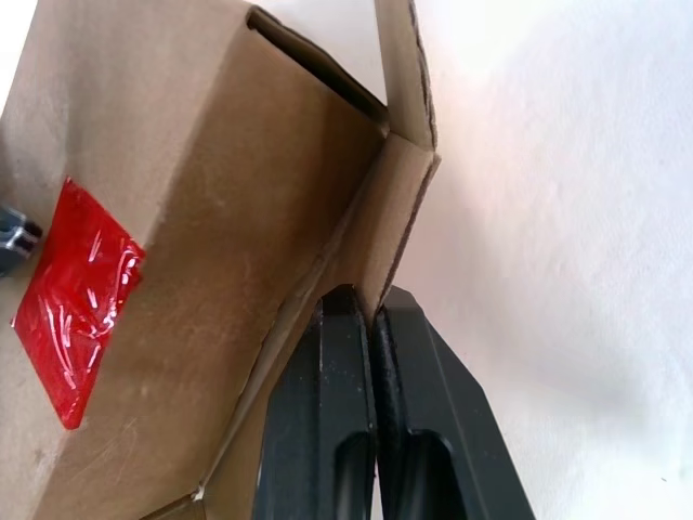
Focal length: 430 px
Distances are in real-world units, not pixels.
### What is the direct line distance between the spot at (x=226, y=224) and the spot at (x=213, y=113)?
0.023 metres.

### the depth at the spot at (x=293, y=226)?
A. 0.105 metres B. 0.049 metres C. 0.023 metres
A

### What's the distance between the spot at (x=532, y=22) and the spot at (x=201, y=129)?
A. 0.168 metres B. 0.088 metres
B

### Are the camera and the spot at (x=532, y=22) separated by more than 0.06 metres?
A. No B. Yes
B

